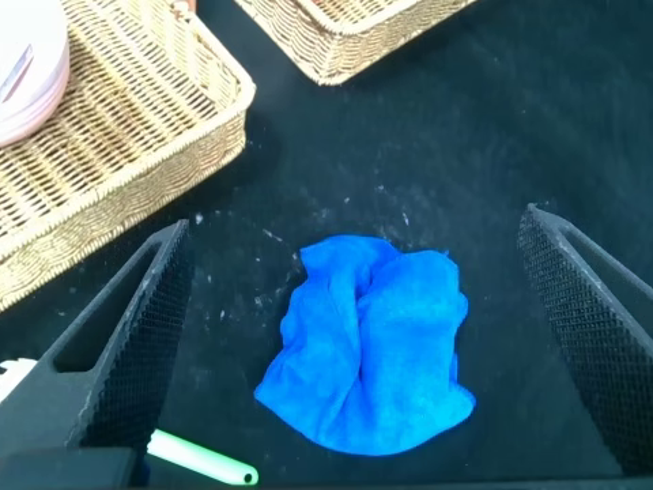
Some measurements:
**Which one's further back, the spot at <61, 170> or the spot at <366, 161>?
[A] the spot at <366, 161>
[B] the spot at <61, 170>**
A

**please estimate depth for the spot at <200, 249>
[A] 0.338 metres
[B] 0.184 metres**
A

**Between the spot at <53, 164> and the spot at <640, 33>, which is further from where the shot was taken?
[A] the spot at <640, 33>
[B] the spot at <53, 164>**
A

**Find the real distance, not the image one, between the spot at <53, 164> and the spot at <548, 449>.
[A] 0.262 metres
[B] 0.440 metres
[C] 1.238 metres
[D] 0.738 metres**
B

**From the camera, how far is the spot at <154, 225>?
[A] 0.194 metres
[B] 0.584 metres
[C] 0.337 metres
[D] 0.112 metres**
C

**Does the spot at <548, 449> lie beyond 0.6 metres of the camera?
[A] No
[B] Yes**
A

**The spot at <61, 170> to the spot at <366, 161>, how far?
[A] 0.150 metres
[B] 0.251 metres**
B

